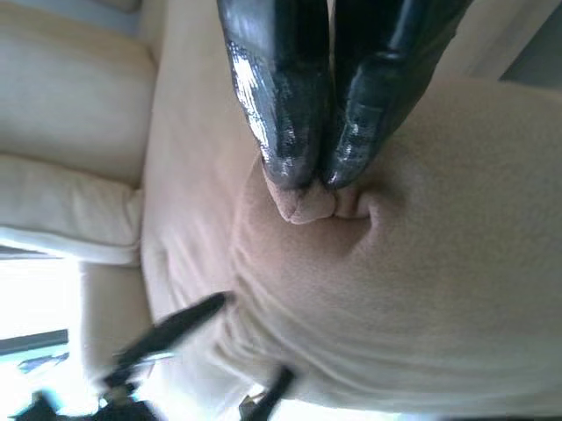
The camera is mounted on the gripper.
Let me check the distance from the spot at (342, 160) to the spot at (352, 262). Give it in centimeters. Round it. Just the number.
5

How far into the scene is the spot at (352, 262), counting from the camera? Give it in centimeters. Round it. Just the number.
12

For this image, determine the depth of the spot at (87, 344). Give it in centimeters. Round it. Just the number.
89

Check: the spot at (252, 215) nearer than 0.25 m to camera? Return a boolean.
True

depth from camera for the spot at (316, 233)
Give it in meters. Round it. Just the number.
0.12

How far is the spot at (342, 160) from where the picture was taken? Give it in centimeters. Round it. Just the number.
7

